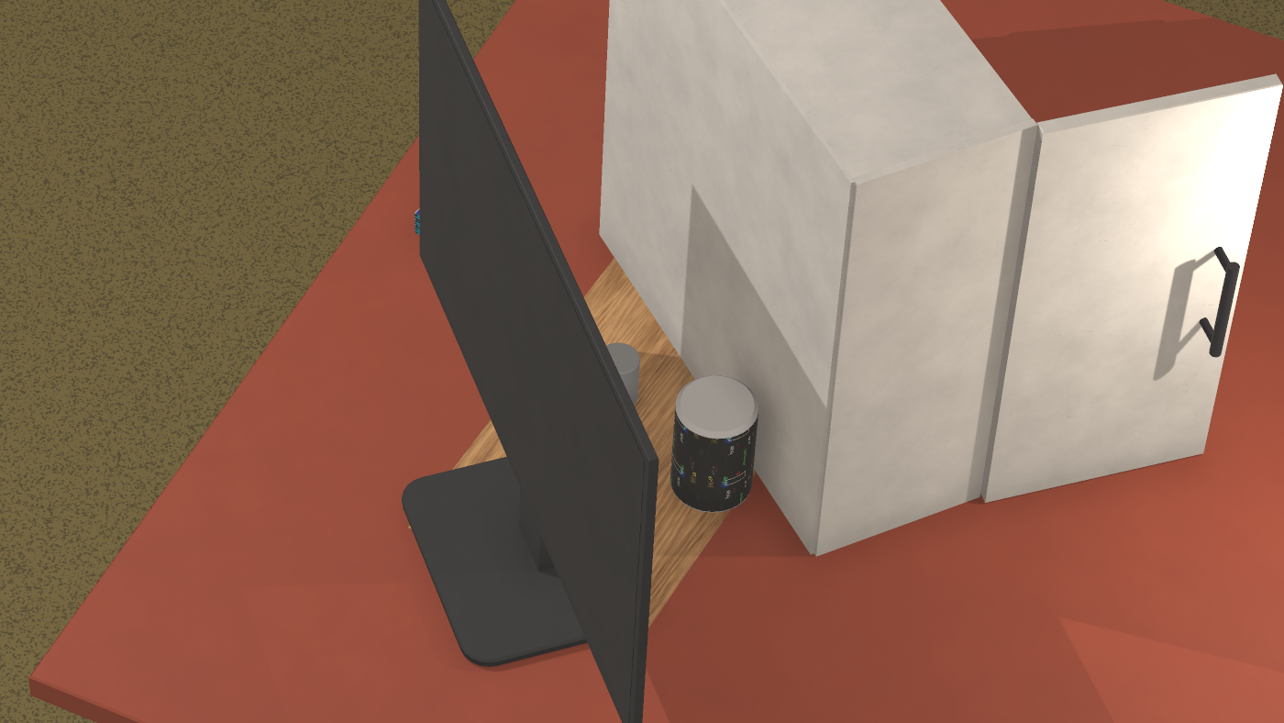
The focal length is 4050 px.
The can at (713, 443) has a depth from the camera of 357cm.
The point at (1238, 406) is at a depth of 376cm.
The monitor at (547, 401) and the can at (713, 443) are 26cm apart.
Along the camera's viewing axis, the monitor at (547, 401) is 336cm out.
The distance from the camera to the point at (813, 521) comes out to 358cm.
The distance from the camera to the point at (573, 340) is 322cm.
Going straight from the point at (813, 521) to the point at (1238, 406) covers 45cm.
In this image, the depth of the point at (791, 455) is roughly 358cm.
